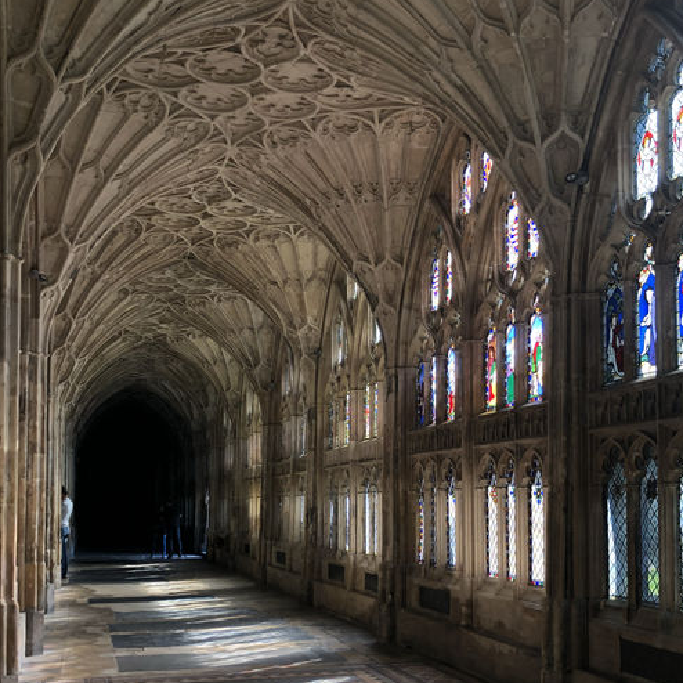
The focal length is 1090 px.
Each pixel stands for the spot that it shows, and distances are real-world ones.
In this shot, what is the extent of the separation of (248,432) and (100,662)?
19763 mm

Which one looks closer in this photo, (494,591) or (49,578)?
(494,591)

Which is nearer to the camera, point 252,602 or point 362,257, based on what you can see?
point 362,257

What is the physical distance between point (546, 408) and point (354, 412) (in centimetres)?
900

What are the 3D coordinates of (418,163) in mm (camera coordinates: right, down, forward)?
(1203, -2785, 17013)

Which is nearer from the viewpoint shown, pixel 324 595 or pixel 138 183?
pixel 138 183

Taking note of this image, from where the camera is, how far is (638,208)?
11.3 m

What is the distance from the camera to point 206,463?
42.9 metres

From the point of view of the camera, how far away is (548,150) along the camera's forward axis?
12.3 meters

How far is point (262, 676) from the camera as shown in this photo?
1369 centimetres

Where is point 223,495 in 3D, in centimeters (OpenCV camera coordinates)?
(-413, 538, 3793)

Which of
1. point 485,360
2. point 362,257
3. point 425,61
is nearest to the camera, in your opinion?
point 425,61

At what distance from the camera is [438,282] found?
56.2ft

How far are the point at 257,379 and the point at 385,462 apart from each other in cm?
1206

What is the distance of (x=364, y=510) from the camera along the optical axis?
2072 cm

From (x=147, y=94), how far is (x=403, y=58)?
4.29 m

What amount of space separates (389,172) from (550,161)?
17.2 ft

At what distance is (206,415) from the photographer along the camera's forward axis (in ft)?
136

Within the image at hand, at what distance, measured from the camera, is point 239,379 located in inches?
1399

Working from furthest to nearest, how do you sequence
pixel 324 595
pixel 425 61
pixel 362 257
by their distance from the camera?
pixel 324 595
pixel 362 257
pixel 425 61

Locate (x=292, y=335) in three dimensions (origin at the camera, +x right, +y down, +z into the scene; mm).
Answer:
(-1114, -142, 24626)

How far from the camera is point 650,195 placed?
11.1m

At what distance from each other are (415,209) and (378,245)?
1.04 m
